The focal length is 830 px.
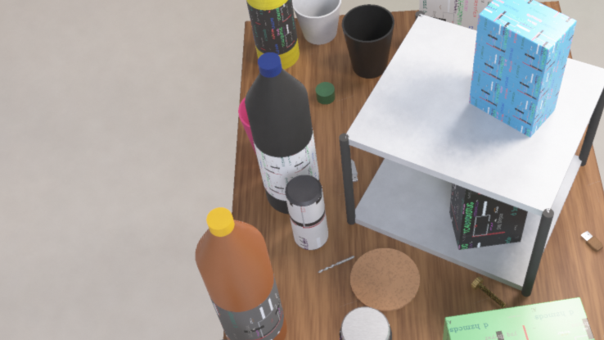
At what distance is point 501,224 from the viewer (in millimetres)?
1183

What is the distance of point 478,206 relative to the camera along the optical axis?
1139mm

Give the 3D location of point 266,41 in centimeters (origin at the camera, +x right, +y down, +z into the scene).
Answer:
(-6.1, -22.1, 142.7)

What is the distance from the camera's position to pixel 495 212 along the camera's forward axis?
3.793ft

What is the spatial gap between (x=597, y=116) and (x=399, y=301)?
38.9cm

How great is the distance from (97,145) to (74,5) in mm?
625

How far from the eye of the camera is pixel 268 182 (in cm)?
126.0

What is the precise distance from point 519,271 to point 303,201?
33.0 cm

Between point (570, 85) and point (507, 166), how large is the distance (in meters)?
0.162

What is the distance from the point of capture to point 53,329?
2.117 metres

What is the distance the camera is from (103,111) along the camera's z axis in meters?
2.517

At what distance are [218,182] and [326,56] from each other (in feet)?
2.989

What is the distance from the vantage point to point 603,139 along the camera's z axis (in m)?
2.289

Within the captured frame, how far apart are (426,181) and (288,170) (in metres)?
0.236

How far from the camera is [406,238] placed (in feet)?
4.114

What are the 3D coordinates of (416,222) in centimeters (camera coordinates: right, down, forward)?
(17.4, 7.9, 126.8)

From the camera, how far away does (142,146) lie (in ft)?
7.963

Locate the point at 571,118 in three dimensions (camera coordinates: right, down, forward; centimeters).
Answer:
(35.4, -6.8, 109.9)
